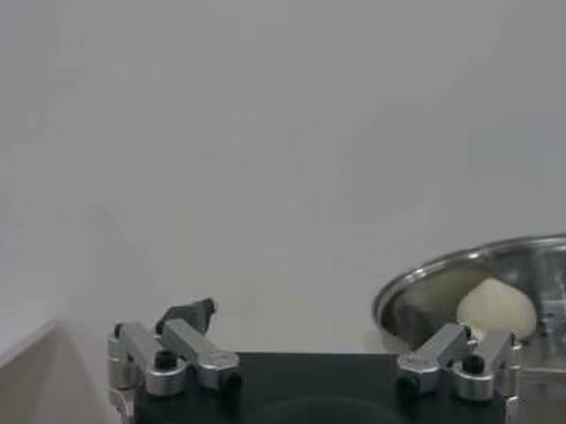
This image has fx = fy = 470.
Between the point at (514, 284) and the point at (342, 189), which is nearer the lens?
the point at (514, 284)
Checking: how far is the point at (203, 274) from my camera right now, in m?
~0.714 m
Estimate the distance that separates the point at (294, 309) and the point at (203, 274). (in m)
~0.147 m
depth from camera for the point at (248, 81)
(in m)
~0.666 m
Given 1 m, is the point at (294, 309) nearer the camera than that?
yes
